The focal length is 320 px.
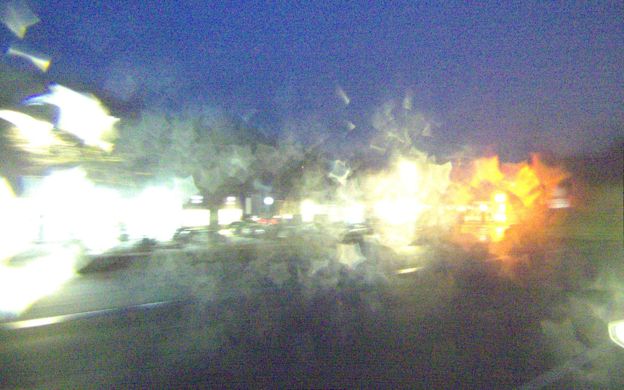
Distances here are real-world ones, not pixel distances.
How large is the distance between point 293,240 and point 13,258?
720cm

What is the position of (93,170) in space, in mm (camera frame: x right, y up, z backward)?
(-16010, 1875, -23161)

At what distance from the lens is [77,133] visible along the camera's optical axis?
21308mm

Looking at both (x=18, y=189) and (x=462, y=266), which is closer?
(x=462, y=266)

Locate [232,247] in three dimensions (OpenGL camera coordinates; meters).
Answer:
(-2.30, -1.34, -8.97)

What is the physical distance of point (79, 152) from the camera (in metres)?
22.6

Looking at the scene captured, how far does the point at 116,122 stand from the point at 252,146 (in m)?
11.0

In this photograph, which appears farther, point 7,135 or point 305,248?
point 7,135

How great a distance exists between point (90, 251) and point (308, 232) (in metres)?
7.13

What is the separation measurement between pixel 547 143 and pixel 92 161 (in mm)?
31449

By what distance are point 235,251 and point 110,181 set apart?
21.2 m

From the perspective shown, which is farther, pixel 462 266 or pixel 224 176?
pixel 224 176

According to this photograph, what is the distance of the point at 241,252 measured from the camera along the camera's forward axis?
8531 mm

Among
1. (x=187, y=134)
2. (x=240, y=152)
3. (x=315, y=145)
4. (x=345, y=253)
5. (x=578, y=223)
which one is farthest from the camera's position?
(x=315, y=145)

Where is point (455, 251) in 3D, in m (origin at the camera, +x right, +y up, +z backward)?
(3.81, -1.40, -8.62)

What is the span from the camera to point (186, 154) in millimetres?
27980

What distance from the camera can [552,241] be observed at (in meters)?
11.2

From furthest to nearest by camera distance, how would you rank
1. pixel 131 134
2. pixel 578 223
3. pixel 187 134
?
pixel 187 134
pixel 131 134
pixel 578 223

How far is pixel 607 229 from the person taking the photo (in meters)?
15.2

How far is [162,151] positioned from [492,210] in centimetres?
7673

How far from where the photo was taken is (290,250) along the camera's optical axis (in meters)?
9.17

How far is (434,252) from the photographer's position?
8.52m

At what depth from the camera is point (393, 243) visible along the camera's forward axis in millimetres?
11167
